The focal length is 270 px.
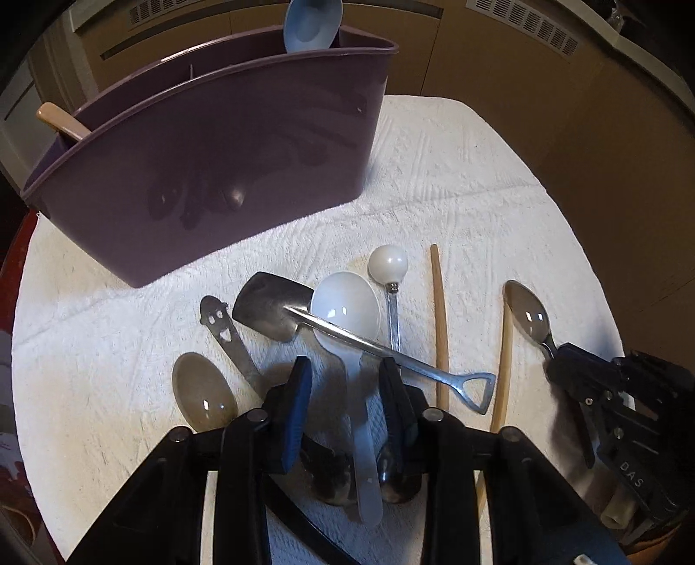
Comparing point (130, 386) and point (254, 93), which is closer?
point (254, 93)

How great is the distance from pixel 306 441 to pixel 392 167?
0.194 metres

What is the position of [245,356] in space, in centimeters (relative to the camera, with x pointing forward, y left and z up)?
(12.8, 5.2, -3.1)

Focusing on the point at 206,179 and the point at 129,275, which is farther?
the point at 129,275

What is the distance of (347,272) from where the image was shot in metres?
0.146

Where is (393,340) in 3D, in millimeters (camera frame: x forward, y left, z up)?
(139, -25, -24)

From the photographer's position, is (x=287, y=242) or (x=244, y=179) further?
(x=287, y=242)

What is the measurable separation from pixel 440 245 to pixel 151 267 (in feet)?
0.599

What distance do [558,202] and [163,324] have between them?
2.865 feet

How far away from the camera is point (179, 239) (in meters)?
0.124

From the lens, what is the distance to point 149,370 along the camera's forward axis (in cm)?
11.9

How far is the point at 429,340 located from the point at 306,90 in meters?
0.137

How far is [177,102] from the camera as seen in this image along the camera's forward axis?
6.2cm

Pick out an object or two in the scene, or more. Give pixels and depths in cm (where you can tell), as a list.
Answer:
- pale blue spoon [311,26]
- white plastic spoon [345,308]: 13.5 cm
- tall purple plastic holder [208,173]: 10.0 cm
- light wooden stick [60,119]

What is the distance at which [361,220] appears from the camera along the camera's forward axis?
16.6 cm

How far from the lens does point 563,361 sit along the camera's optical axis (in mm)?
126

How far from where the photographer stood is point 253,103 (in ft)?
0.262

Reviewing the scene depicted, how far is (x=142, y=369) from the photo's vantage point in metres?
0.118
